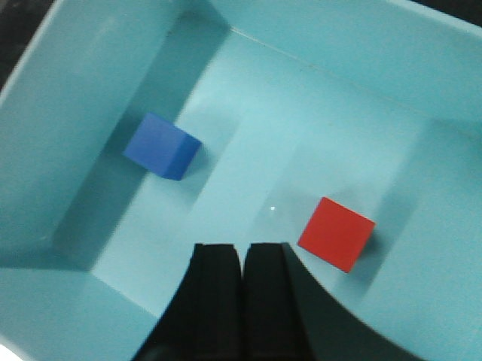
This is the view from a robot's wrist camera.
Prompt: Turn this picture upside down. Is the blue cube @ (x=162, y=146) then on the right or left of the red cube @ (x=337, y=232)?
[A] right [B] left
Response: [A] right

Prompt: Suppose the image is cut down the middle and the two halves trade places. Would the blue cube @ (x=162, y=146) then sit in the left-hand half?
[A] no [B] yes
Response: [A] no

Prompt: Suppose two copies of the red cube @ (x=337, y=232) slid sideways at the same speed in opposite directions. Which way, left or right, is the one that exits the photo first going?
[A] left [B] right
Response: [B] right

